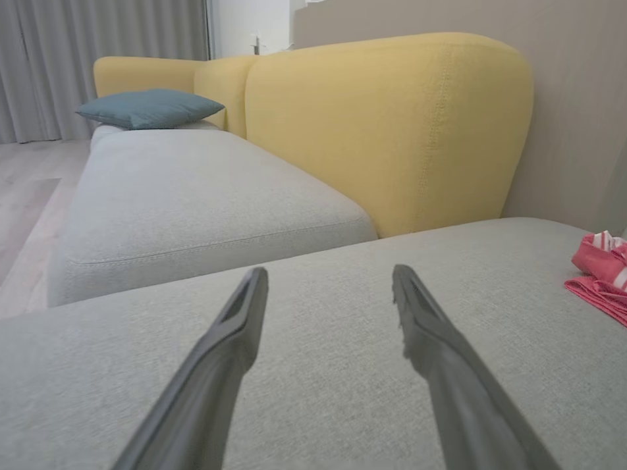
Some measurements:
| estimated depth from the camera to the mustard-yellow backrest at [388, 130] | 0.648 metres. |
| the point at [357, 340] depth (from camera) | 0.250 metres. |
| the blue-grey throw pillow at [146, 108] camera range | 1.393 metres. |
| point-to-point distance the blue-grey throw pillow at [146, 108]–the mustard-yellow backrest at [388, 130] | 1.178 metres. |
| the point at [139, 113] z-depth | 1.361 metres. |
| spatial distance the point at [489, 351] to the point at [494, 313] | 0.056 metres. |
